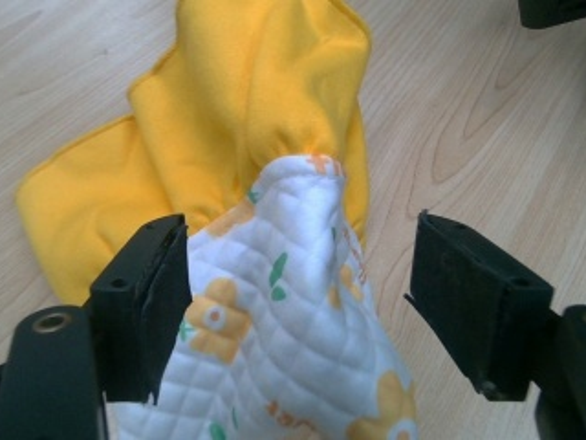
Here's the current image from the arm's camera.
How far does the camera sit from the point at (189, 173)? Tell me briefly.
The camera is 17.7 centimeters from the point at (189, 173).
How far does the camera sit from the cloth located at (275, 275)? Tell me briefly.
9.9 centimeters or so.
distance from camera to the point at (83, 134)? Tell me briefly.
Somewhere near 21.3 centimeters.
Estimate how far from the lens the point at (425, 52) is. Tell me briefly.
That's 26.9 centimeters.
